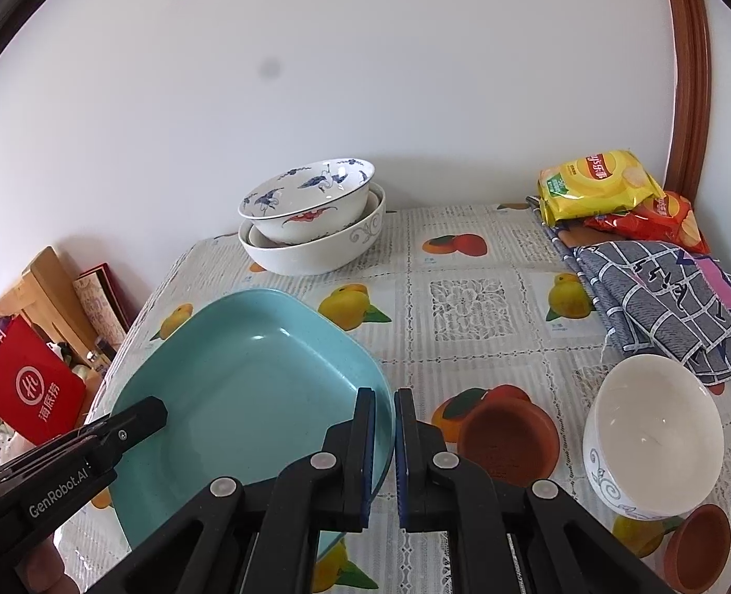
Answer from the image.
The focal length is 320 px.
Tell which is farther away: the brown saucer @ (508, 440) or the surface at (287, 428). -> the brown saucer @ (508, 440)
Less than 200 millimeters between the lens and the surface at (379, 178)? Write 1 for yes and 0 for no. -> 0
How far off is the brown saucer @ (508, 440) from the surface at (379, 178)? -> 423 millimeters
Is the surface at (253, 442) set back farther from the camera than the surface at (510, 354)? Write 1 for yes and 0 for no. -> 0
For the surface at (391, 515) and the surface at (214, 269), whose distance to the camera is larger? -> the surface at (214, 269)
